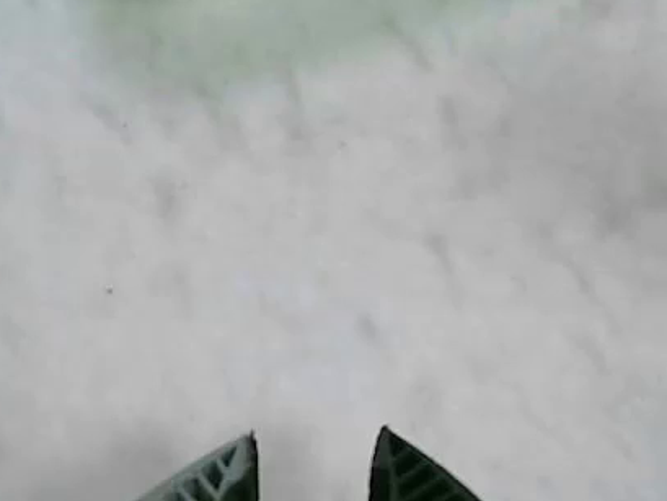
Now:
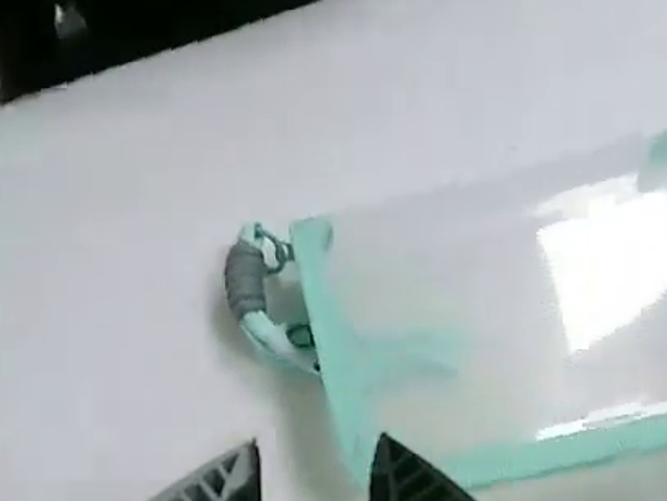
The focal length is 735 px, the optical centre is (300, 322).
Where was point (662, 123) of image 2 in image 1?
out of view
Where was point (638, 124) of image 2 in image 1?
out of view
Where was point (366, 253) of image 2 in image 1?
out of view
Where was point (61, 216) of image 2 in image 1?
out of view
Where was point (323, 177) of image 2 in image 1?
out of view
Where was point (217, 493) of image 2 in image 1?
on the gripper
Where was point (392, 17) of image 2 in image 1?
out of view
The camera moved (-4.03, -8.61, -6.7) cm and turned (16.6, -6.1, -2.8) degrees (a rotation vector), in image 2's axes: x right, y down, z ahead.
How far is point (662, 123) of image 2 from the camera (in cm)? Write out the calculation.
Match in image 1: out of view, so can't triangulate
Depth: about 30.2 cm
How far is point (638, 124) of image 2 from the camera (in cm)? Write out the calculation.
Match in image 1: out of view, so can't triangulate
Depth: about 30.5 cm
